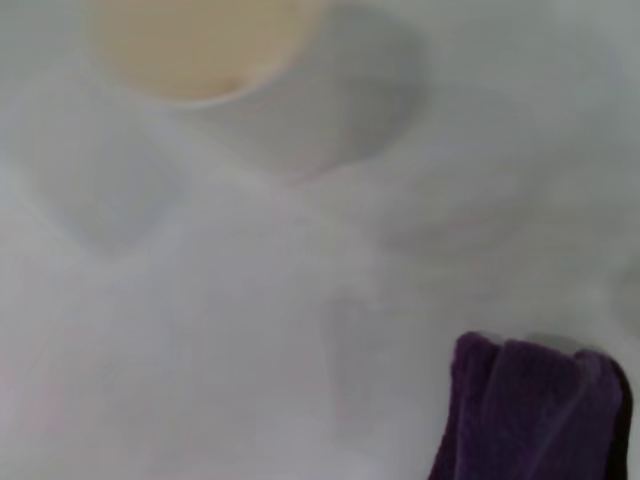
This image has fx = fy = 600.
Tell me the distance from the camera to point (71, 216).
37.6 cm
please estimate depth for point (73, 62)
40.1 cm
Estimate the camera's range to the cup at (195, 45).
35.9 cm
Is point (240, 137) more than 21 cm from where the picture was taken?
yes
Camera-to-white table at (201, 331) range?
34.9 cm
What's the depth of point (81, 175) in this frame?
38.1 cm
